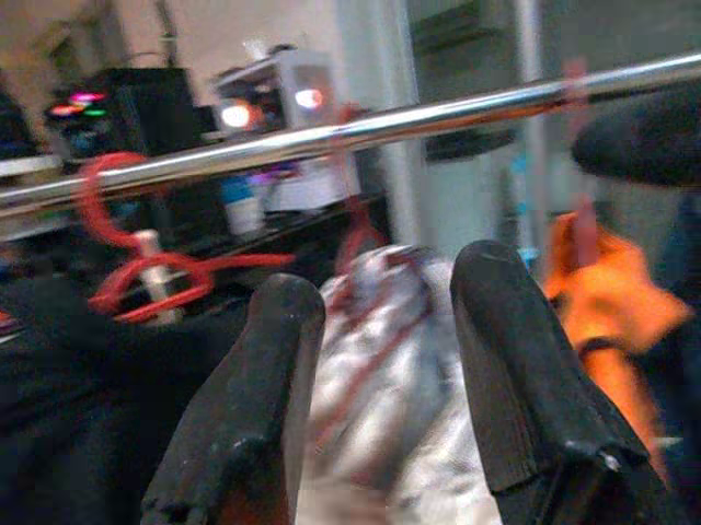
What's the depth of the rail near column 328, row 138 in this frame? Give it in cm. Answer in a sentence.
Along the camera's viewing axis, the rail near column 328, row 138 is 30.4 cm out.
Compute the norm of the vector from point column 487, row 265 to the rail near column 328, row 138. Give it in cm. Answer in a sentence.
Going straight from point column 487, row 265 to the rail near column 328, row 138 covers 23.4 cm.
Distance of point column 681, row 82 from camera < 49 cm? True or false?
true
What distance is point column 300, row 146 from the camera at? Give it in cm. Answer in a sentence.
By my estimate, point column 300, row 146 is 30.6 cm from the camera.
Which of point column 188, row 165 and point column 485, row 277 is at the front, depth-wise? Answer in a sentence.
Of point column 188, row 165 and point column 485, row 277, the camera is closer to point column 485, row 277.
Depth estimate for point column 487, row 265, please. Give it in cm. Answer in a sentence.
Looking through the camera, point column 487, row 265 is about 9.2 cm away.
i need the depth for point column 306, row 288
Give it in cm. Answer in a sentence.
Point column 306, row 288 sits 9.5 cm from the camera.
